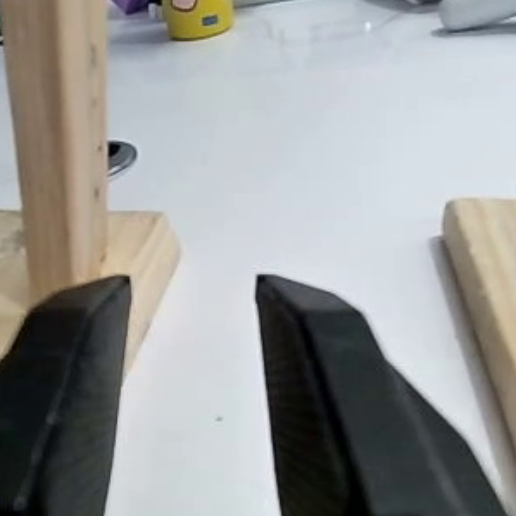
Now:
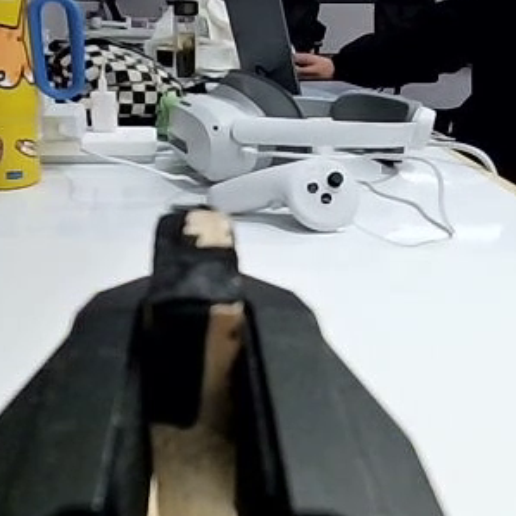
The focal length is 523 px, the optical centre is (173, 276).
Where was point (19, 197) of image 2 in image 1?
[216, 45]
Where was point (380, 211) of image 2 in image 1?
out of view
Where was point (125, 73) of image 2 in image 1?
out of view
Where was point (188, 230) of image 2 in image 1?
moved
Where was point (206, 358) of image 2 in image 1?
moved
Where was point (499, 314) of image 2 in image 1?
out of view
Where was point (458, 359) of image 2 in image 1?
out of view
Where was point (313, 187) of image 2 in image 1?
out of view
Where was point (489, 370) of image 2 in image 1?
out of view
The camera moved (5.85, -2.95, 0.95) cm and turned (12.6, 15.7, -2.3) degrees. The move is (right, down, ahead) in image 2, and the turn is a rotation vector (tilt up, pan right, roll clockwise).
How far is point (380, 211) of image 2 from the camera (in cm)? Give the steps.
In image 1: out of view, so can't triangulate
Estimated depth ≈ 47.9 cm
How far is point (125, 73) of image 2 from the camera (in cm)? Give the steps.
In image 1: out of view, so can't triangulate
Estimated depth ≈ 73.0 cm
